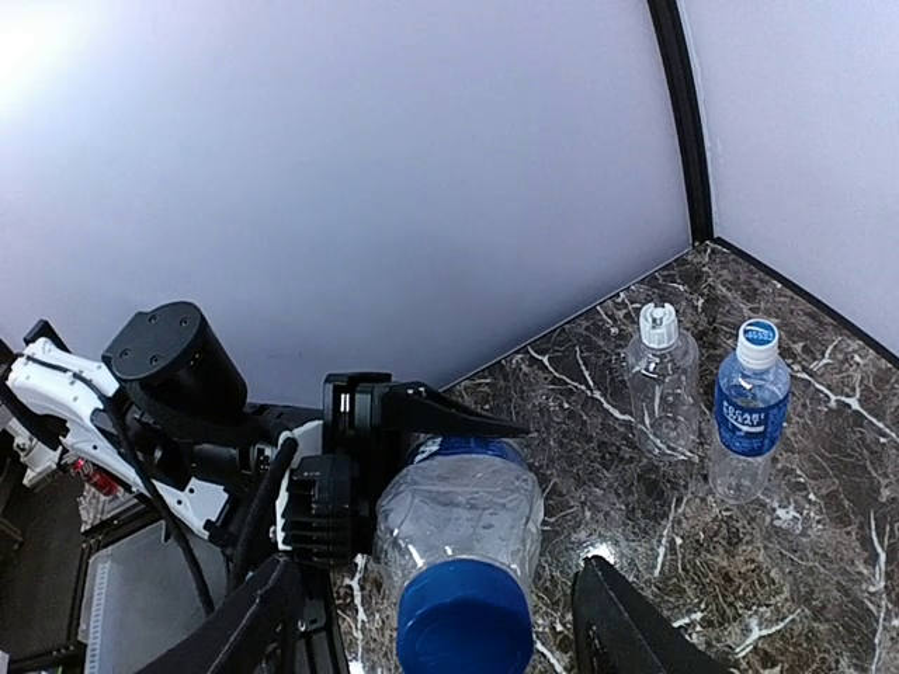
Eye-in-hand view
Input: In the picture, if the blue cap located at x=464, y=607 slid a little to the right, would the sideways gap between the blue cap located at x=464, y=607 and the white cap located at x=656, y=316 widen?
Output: No.
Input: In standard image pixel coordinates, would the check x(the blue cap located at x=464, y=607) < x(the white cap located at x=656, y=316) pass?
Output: Yes.
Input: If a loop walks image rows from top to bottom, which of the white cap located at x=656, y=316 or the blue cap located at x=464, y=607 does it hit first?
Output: The white cap.
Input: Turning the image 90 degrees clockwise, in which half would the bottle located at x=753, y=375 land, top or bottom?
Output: Bottom.
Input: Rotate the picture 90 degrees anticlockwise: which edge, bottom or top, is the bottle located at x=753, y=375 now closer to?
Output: Top.
